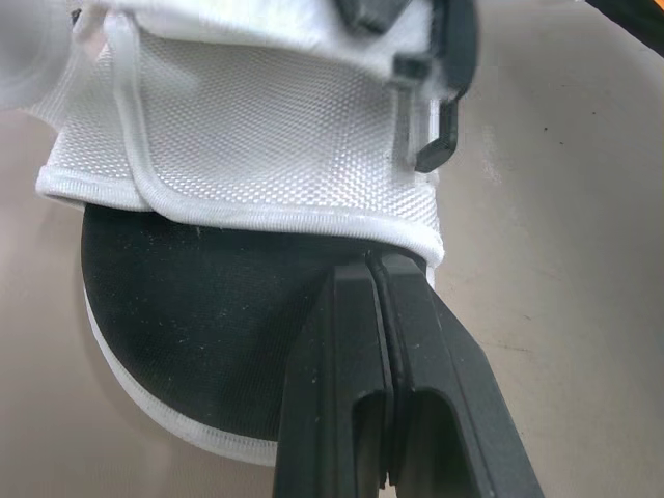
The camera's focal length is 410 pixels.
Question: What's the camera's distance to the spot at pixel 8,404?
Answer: Roughly 10.2 centimetres.

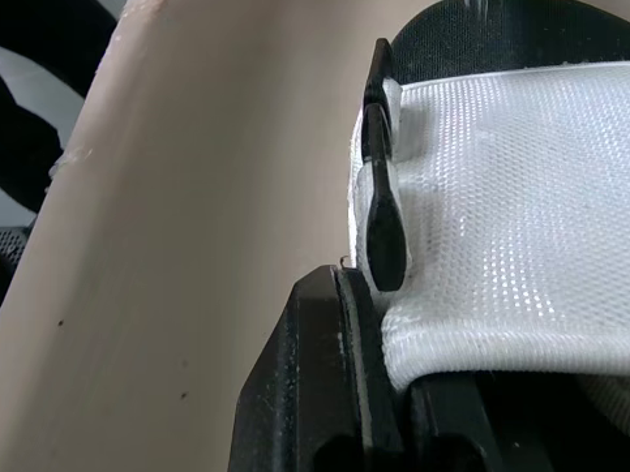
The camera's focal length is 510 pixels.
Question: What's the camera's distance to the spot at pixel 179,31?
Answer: Roughly 24.1 centimetres.

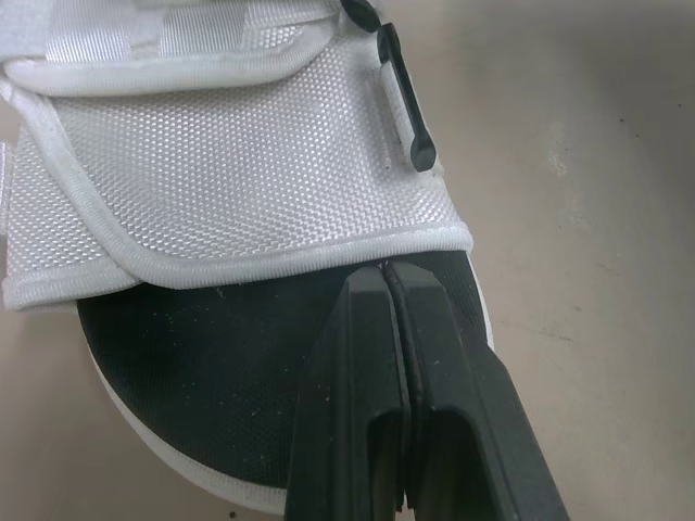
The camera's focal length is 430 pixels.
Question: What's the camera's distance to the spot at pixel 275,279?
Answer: Roughly 10.1 centimetres.

